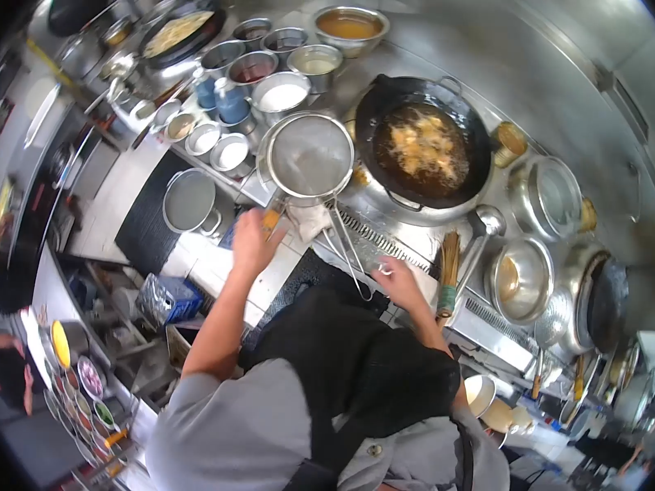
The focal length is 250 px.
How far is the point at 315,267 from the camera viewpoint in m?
1.502

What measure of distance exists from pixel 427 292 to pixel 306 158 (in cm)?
52.3

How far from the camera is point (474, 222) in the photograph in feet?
2.664

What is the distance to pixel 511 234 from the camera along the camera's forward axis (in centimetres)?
79.9

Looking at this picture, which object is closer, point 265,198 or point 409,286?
point 409,286

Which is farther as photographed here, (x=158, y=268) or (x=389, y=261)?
(x=158, y=268)

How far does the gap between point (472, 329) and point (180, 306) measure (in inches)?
53.63

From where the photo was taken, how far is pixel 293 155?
0.687 meters

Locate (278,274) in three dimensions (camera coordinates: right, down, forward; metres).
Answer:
(-0.296, 0.173, 1.490)

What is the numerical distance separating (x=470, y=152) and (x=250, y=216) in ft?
2.248

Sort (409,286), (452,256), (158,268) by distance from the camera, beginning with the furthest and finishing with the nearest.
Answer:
(158,268), (452,256), (409,286)

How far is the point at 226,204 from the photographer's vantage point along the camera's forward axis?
1.136 m

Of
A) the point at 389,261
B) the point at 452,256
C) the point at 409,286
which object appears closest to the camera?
the point at 409,286

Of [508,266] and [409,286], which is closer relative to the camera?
[409,286]

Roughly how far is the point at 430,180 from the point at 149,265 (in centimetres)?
184.7

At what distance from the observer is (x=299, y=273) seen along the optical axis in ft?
4.893

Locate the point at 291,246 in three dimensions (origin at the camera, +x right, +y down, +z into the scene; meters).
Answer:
(-0.214, 0.005, 1.483)

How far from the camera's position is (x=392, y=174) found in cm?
66.4

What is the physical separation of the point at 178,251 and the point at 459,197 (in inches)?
64.97

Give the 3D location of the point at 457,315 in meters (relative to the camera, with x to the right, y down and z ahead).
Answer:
(0.396, 0.218, 0.676)

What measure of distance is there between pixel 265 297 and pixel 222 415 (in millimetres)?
1334

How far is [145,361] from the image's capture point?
110.3 centimetres

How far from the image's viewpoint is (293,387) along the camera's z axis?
223 mm
